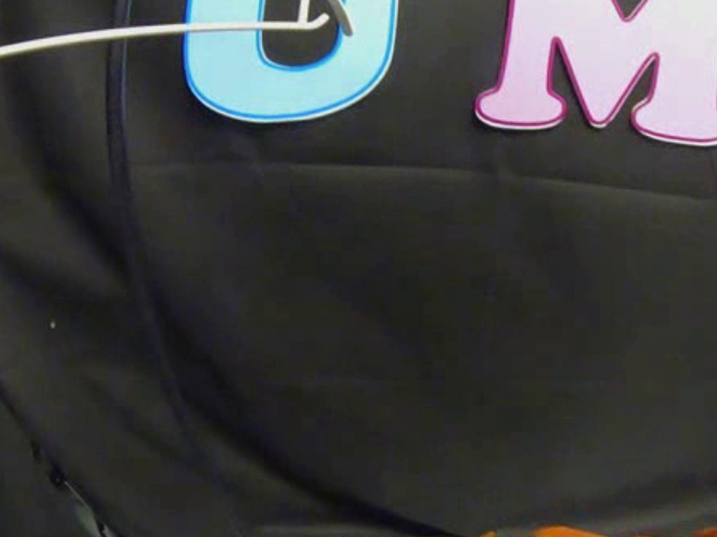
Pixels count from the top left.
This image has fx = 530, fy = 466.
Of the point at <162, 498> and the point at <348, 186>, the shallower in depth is the point at <348, 186>.
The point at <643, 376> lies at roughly 719 mm from the camera.
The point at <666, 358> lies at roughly 698 mm from the camera.
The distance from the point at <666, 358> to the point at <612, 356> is 93 mm.
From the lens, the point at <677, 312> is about 662 mm away.
